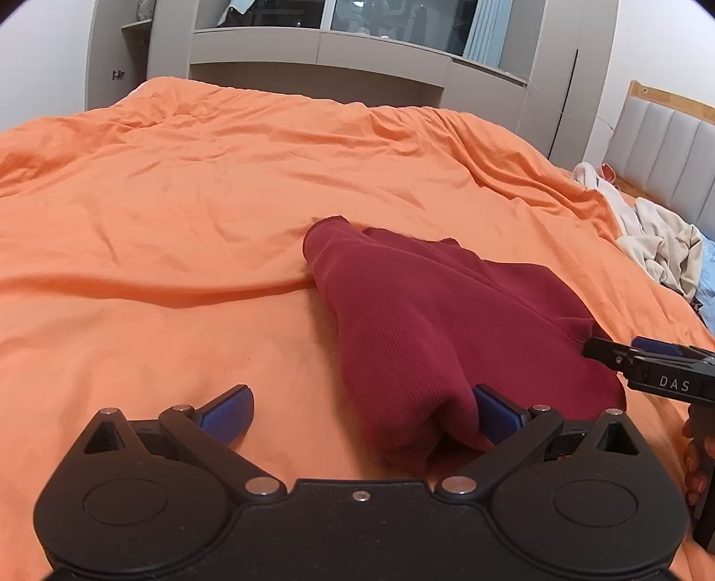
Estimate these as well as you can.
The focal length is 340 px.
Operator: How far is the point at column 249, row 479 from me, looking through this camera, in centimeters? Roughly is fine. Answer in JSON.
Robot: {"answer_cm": 6}
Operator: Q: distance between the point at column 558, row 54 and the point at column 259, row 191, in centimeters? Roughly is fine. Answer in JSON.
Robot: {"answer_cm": 196}
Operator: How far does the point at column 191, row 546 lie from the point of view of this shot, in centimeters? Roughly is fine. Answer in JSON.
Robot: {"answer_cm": 4}
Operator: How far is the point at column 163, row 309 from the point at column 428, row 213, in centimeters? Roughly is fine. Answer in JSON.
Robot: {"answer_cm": 40}
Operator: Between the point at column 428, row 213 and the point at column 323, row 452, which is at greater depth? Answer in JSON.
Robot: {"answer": "point at column 428, row 213"}
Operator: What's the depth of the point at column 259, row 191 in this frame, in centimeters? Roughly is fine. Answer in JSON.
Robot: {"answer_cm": 47}
